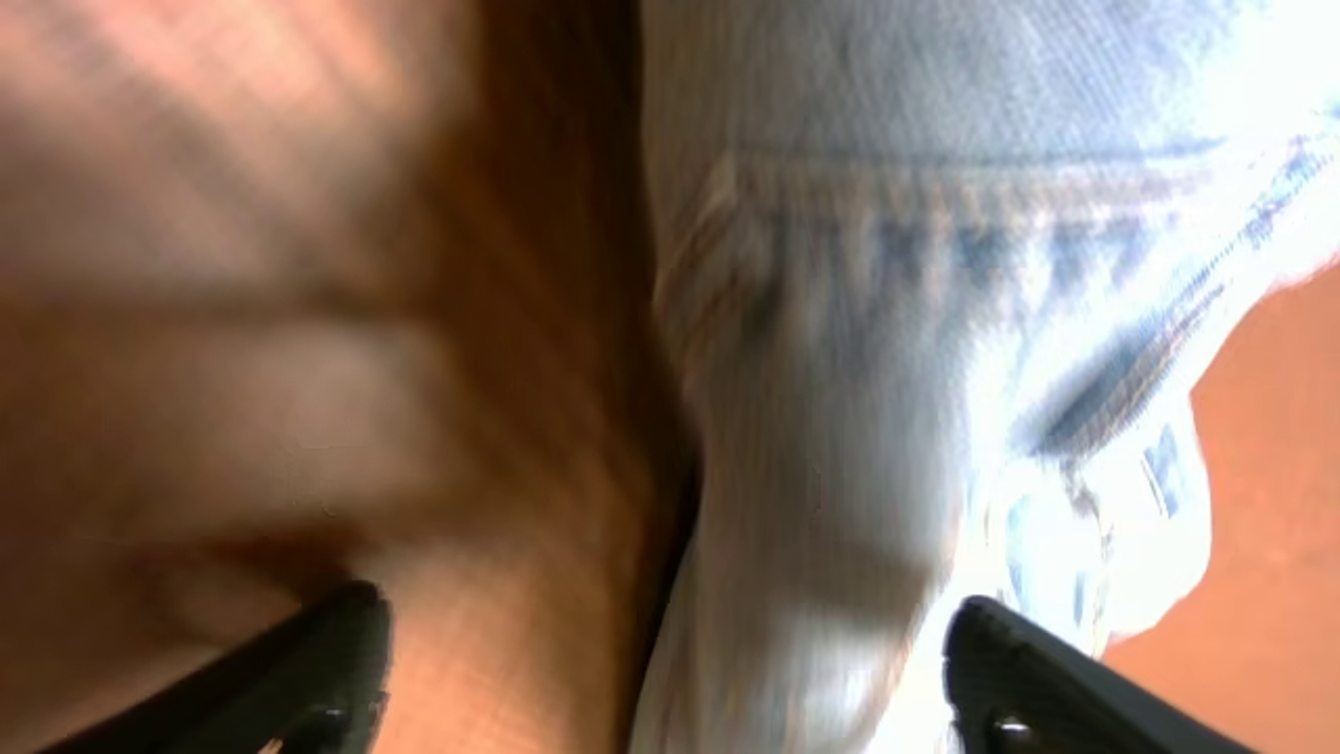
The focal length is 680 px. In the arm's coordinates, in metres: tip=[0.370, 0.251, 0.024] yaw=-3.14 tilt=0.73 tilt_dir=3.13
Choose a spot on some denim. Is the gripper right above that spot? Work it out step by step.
Denim: at (993, 195)
Going straight down, the gripper lands at: (538, 507)
Error right in the picture ~ 0.052 m
Error up in the picture ~ 0.053 m
Picture right, in the arm's axes = (cos(yaw), sin(yaw)) = (cos(-3.14), sin(-3.14)) = (-1.000, -0.002)
Picture up, in the arm's axes = (-sin(yaw), cos(yaw)) = (0.002, -1.000)
Move = error right * picture right + error up * picture up = 0.052 * (-1.000, -0.002) + 0.053 * (0.002, -1.000) = (-0.052, -0.053) m
Target = tip + move = (0.370, 0.251) + (-0.052, -0.053) = (0.318, 0.198) m
Distance to move = sqrt((-0.052)**2 + (-0.053)**2) = 0.074 m
Lined up (within 0.02 m)? 0.074 >= 0.02, so no
